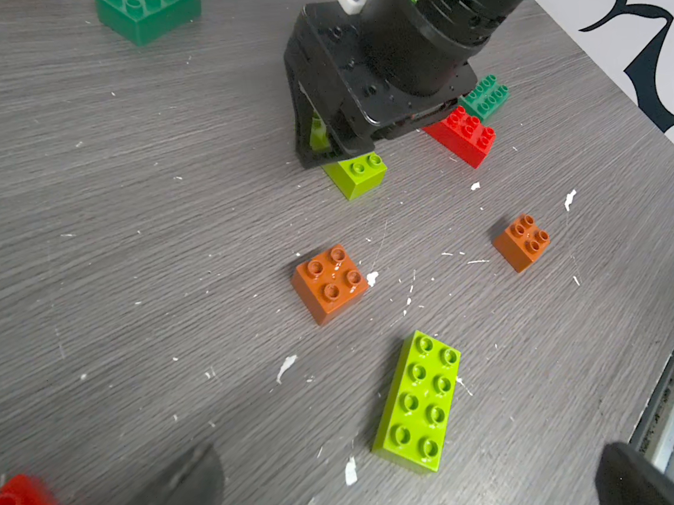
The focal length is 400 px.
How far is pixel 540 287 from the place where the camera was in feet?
0.974

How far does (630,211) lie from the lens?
382 mm

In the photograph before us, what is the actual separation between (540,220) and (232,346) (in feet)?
0.906

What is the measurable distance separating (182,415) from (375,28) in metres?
0.193

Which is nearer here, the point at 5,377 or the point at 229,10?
the point at 5,377

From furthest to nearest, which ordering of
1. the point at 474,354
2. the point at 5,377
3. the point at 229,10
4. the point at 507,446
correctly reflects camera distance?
the point at 229,10
the point at 474,354
the point at 507,446
the point at 5,377

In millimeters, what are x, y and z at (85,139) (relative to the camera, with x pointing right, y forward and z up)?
(-143, 257, 62)

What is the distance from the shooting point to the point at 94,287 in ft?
0.719

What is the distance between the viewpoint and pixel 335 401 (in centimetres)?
22.1

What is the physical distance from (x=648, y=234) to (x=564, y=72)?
0.794ft

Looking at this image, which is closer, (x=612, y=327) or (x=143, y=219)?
(x=143, y=219)

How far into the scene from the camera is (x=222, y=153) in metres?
0.278

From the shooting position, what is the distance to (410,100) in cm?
20.1

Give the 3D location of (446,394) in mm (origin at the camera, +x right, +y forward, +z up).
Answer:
(63, 216, -75)

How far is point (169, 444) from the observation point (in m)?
0.195

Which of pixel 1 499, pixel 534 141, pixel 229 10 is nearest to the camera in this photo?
pixel 1 499

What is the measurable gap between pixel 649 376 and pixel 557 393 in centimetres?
10.1

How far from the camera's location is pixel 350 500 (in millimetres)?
200

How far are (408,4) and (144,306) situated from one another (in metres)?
0.186

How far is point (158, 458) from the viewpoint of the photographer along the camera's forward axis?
0.628 ft

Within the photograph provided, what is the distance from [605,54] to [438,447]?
66.5 centimetres

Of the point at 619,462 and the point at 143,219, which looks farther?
the point at 143,219

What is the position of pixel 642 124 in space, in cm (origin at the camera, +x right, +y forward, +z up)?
(43.0, 48.9, 17.0)
